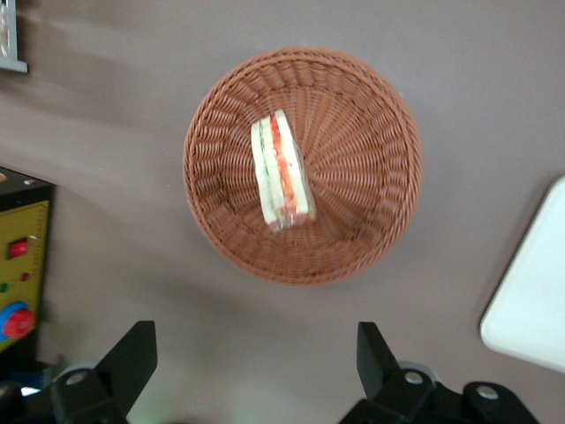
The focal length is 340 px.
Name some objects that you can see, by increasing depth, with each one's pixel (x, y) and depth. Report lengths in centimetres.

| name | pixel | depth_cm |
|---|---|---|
| wrapped sandwich | [286, 200] | 36.3 |
| brown wicker basket | [358, 140] | 44.4 |
| yellow black control box | [26, 201] | 47.5 |
| white plastic tray | [524, 319] | 48.9 |

